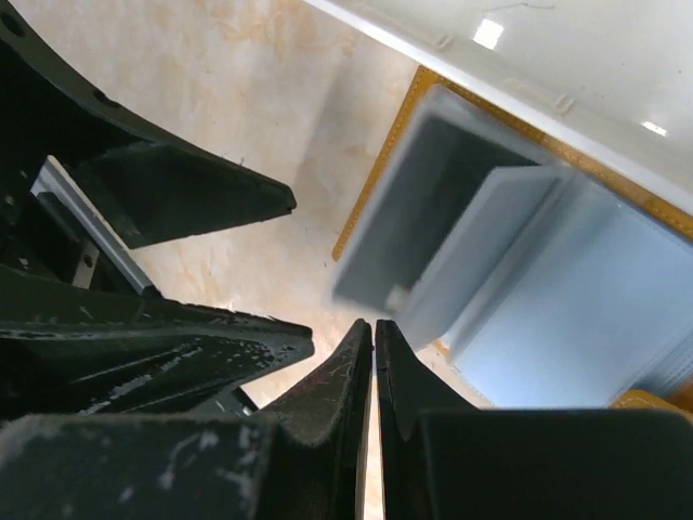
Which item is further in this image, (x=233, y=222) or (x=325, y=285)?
(x=325, y=285)

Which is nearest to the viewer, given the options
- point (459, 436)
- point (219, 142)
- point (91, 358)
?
point (459, 436)

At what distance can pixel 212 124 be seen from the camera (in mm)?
285

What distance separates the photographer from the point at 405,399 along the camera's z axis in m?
0.083

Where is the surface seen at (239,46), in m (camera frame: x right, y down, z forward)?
(-0.057, -0.116, 0.260)

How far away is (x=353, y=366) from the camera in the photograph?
10.1 centimetres

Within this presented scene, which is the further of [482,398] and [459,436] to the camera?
[482,398]

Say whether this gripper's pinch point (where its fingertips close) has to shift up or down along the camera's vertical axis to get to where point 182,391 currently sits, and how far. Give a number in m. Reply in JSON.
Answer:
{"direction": "down", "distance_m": 0.020}

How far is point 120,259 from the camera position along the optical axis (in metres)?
0.380

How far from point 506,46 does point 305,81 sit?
103 millimetres

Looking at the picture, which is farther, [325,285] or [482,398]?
[325,285]

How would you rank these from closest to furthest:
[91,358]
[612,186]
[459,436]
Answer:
[459,436] → [91,358] → [612,186]

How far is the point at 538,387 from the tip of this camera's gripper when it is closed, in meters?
0.078

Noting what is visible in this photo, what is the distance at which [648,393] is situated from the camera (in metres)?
0.151

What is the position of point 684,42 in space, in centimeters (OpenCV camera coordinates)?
(10.6, -6.8, 13.7)

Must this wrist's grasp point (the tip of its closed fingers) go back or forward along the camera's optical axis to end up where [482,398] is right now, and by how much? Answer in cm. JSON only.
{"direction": "forward", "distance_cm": 5.3}

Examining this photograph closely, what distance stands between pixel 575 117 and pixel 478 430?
6.32 inches

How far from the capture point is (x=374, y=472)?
3.72 inches

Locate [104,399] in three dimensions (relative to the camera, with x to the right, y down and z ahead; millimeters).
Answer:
(-70, 41, 142)

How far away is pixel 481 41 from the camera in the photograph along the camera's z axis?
17.7 centimetres

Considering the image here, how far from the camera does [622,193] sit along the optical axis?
15.7cm

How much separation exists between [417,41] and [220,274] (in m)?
0.187

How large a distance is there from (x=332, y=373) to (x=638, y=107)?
0.134 m

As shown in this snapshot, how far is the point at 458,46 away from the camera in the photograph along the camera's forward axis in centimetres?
18.4

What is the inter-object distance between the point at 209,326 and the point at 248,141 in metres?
0.157

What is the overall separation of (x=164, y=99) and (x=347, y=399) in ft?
0.933

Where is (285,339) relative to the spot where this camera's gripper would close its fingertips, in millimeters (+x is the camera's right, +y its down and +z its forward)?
(-29, 4, 2)
